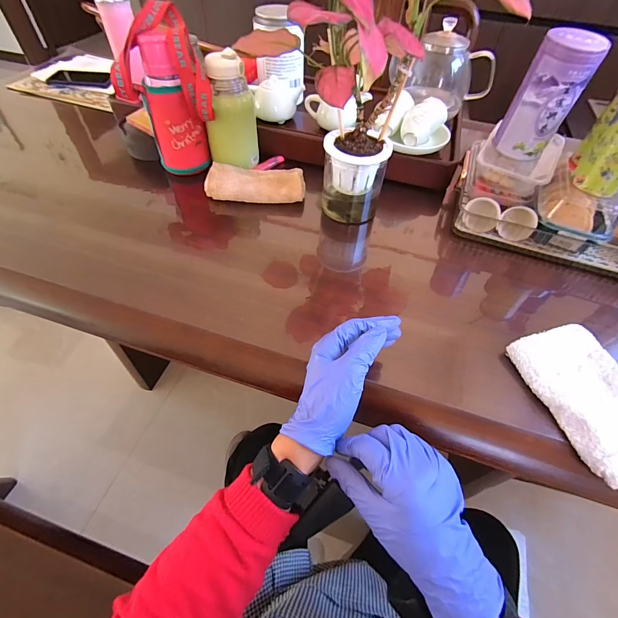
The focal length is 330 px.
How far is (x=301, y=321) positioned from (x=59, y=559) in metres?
0.626

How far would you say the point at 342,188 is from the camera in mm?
543

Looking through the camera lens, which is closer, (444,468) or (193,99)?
(444,468)

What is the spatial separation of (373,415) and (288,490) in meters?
0.139

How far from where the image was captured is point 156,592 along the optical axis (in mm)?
274

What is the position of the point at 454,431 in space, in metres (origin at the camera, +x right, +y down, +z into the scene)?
(0.168, 0.141, 0.381)

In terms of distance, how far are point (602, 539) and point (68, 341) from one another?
181.9 cm

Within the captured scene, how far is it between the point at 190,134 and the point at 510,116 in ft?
1.783

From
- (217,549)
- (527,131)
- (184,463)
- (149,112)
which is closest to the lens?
(217,549)

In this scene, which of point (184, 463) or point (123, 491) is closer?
point (123, 491)

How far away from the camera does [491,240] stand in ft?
1.773

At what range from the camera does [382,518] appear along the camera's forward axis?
27.1cm

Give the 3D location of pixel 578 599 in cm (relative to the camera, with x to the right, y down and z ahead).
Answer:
(70.0, 75.4, 86.5)

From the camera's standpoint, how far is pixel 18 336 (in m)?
1.262

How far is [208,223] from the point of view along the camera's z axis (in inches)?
30.17

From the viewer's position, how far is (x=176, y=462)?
1073 mm

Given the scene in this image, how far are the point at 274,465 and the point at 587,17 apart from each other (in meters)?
2.139

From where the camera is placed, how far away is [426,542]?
253 millimetres

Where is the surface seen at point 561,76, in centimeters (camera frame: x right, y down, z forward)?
(34.1, -31.4, 44.1)

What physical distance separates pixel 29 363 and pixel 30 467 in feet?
1.270

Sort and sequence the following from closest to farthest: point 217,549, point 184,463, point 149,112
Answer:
1. point 217,549
2. point 149,112
3. point 184,463

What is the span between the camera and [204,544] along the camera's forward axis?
282 mm

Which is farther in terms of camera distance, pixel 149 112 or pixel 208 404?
pixel 208 404
